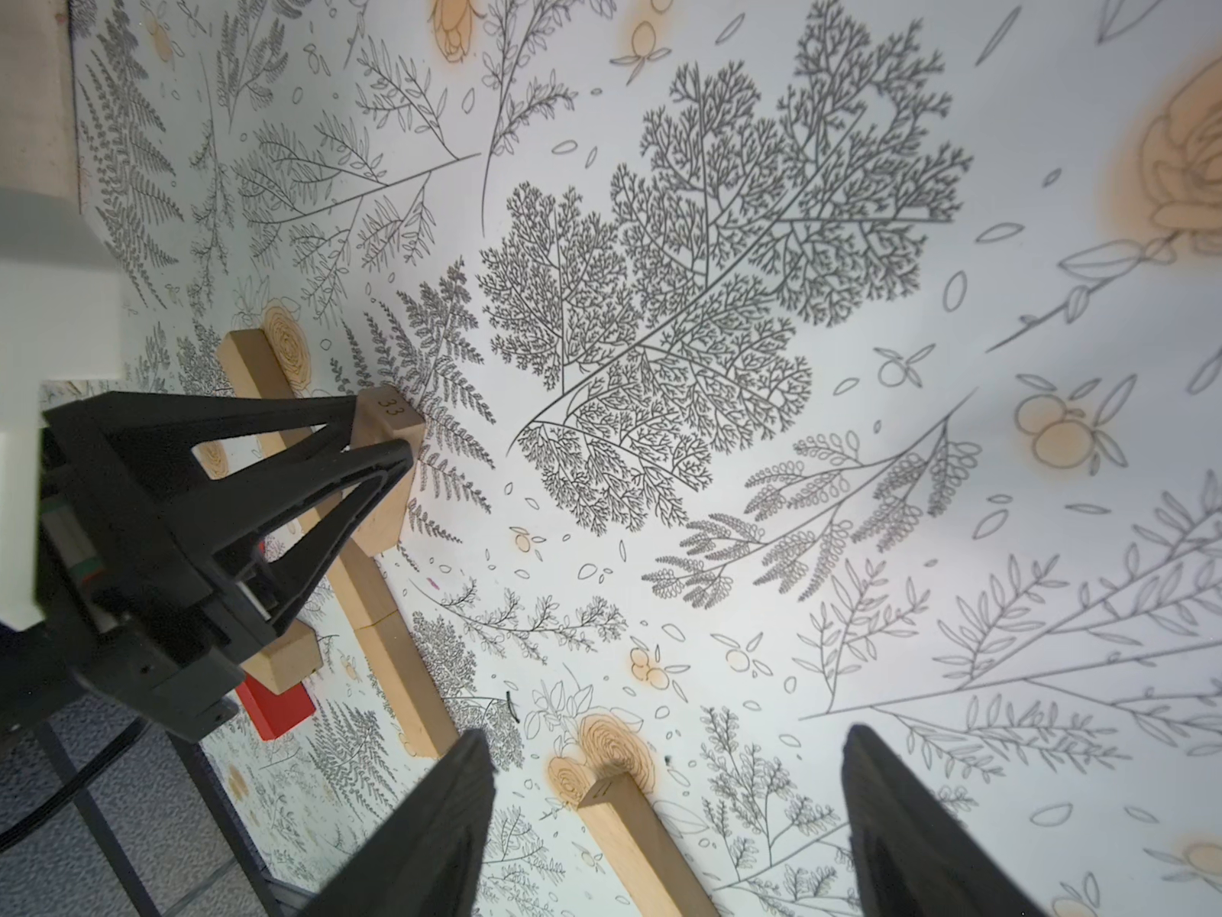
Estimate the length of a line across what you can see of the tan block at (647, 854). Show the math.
Actual size ≈ 2.7 cm
Opposite edges: (616, 874), (671, 839)
Apparent size = √((671 − 616)² + (874 − 839)²) = 65 px
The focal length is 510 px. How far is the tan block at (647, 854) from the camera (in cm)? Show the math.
Depth = focal length × actual size ÷ apparent size = 510 × 2.7 ÷ 65 = 21.2 cm
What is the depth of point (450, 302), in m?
0.189
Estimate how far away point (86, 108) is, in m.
0.287
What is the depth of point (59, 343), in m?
0.108
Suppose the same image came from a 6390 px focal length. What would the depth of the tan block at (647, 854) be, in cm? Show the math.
Depth = focal length × actual size ÷ apparent size = 6390 × 2.7 ÷ 65 = 265.4 cm
